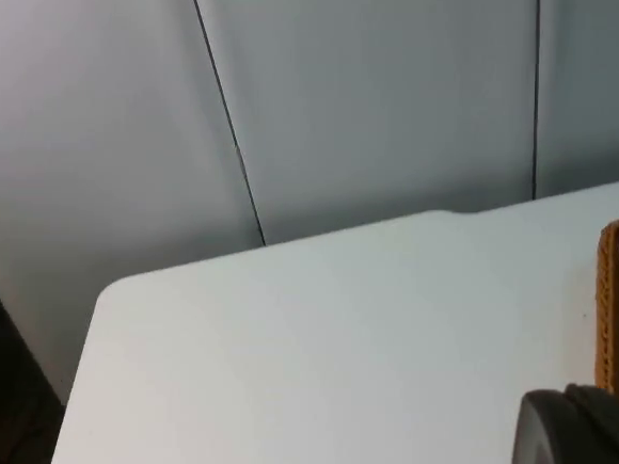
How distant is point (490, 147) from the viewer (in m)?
0.92

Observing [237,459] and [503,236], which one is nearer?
[237,459]

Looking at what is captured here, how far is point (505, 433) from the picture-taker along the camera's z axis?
0.60 metres

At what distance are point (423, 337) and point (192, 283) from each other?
33.8 centimetres

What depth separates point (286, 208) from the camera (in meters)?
0.95

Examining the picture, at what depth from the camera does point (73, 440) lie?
69.5cm

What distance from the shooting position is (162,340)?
0.81 meters

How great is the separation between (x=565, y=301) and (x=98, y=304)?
0.60 meters

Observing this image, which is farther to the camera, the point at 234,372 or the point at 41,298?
the point at 41,298

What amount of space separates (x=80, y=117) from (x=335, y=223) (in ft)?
1.23

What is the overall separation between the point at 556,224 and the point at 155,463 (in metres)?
0.56

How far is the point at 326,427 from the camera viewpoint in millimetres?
646

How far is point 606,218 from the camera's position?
32.97 inches

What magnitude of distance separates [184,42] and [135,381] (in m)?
0.40

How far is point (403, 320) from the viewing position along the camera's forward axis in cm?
75.3

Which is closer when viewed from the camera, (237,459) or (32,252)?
(237,459)

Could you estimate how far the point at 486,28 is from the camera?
82.7 cm

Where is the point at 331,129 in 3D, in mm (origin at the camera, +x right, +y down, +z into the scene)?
(30, -138, 884)

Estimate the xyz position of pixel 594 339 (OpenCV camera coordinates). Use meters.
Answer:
(0.295, 0.112, 0.674)

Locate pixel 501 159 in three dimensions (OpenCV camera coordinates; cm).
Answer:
(27.3, -10.3, 93.3)

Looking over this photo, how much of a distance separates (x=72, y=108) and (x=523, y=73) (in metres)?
0.58
